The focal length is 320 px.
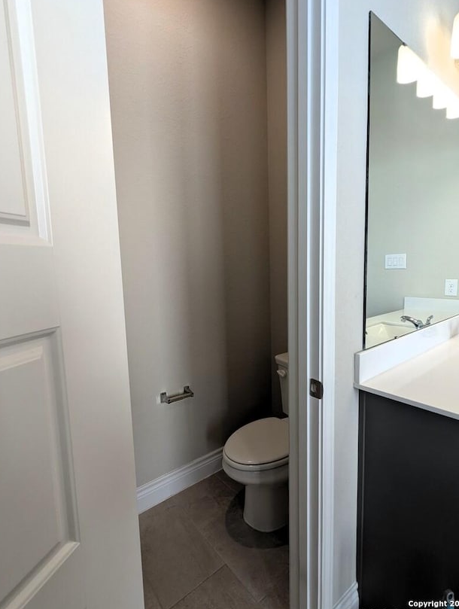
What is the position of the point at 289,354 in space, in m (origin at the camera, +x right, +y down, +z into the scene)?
(0.19, 0.16, 1.00)

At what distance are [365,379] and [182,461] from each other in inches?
48.6

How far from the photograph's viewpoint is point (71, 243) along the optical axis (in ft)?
1.58

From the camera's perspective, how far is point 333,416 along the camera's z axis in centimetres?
98

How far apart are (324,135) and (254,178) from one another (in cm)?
120

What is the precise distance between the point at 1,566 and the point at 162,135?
1.65 metres

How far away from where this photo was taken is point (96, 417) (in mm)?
536

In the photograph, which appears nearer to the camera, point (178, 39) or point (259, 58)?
point (178, 39)

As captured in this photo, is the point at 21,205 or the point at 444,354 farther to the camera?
the point at 444,354

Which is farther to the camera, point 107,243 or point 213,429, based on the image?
point 213,429

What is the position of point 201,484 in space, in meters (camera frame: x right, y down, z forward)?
(-0.16, 1.05, 1.89)

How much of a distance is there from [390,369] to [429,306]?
0.61 metres

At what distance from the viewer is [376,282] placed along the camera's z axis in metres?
1.20

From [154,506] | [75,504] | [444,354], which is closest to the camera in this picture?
[75,504]

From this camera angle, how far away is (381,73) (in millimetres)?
1068

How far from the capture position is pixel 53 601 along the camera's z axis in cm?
48

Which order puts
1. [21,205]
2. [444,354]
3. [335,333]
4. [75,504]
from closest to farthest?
[21,205] < [75,504] < [335,333] < [444,354]

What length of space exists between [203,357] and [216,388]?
230 millimetres

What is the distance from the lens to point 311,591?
1034 mm

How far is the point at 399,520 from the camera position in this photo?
101 cm

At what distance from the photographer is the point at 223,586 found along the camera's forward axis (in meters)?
1.31

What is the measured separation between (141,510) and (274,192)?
197cm

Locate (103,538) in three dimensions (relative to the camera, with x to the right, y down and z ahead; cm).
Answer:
(-22, 41, 57)
